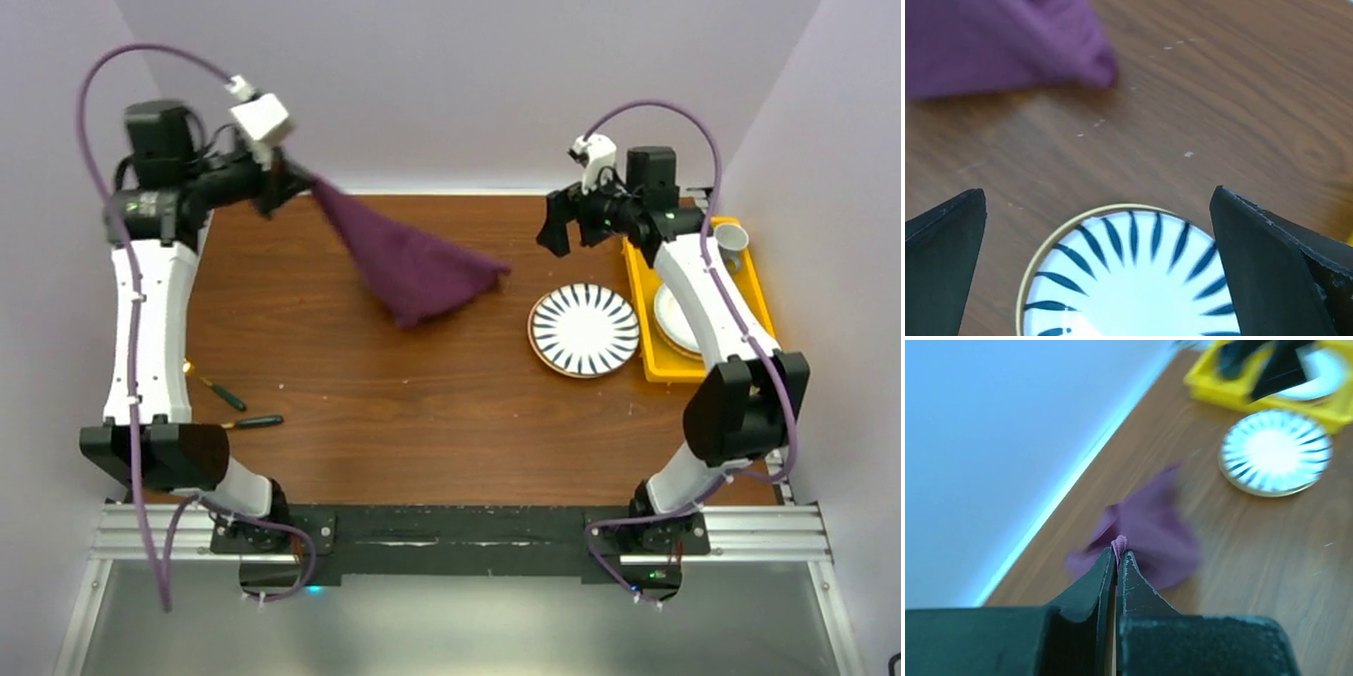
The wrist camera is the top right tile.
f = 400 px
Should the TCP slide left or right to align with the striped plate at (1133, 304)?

For the striped plate at (1133, 304), it's right.

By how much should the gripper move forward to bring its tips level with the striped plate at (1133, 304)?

About 35 mm along the axis.

